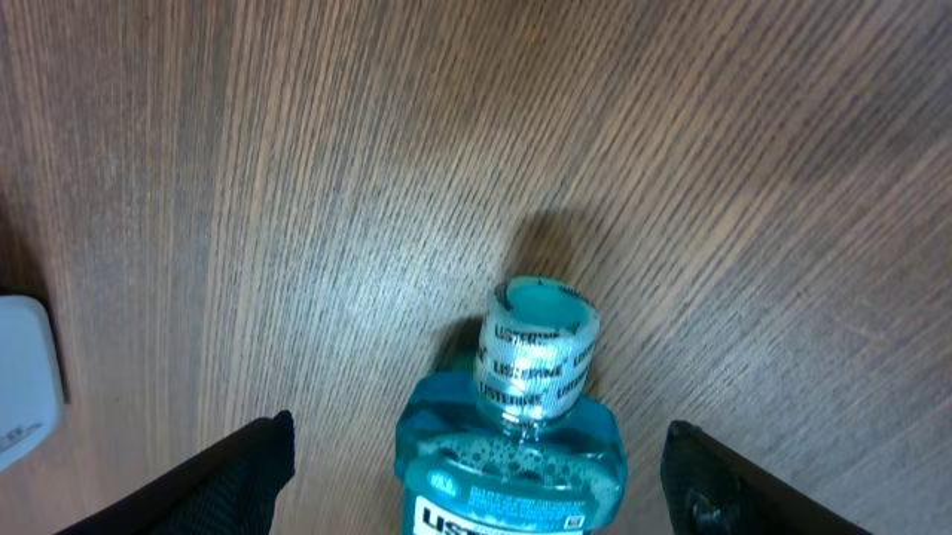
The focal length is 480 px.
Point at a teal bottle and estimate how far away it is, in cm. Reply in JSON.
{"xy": [510, 462], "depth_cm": 14.0}
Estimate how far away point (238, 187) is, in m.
0.153
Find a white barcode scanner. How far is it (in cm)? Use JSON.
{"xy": [31, 387], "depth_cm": 19.9}
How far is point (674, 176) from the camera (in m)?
0.129
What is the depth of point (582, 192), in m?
0.135
